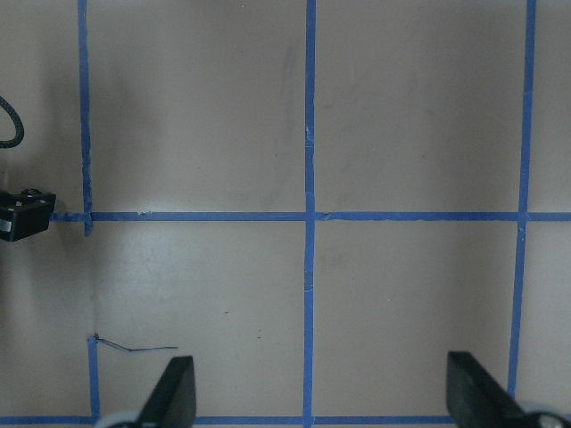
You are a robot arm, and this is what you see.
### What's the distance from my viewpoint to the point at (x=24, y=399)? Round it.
roughly 48 centimeters

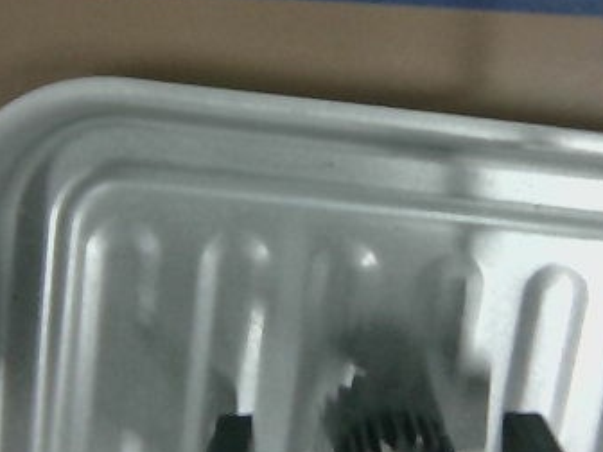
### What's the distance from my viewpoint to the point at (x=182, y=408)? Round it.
roughly 16 centimeters

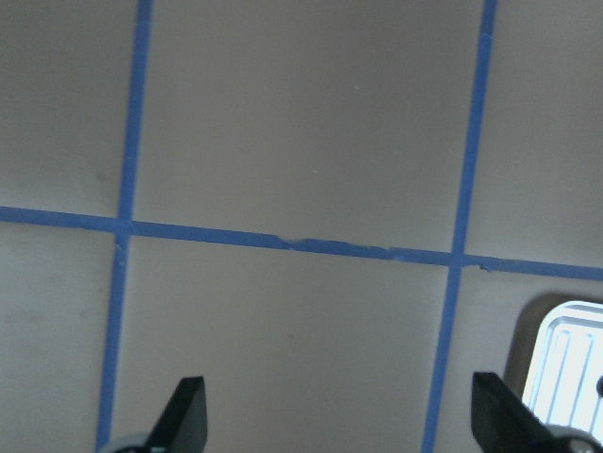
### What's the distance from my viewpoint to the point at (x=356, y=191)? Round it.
roughly 31 centimeters

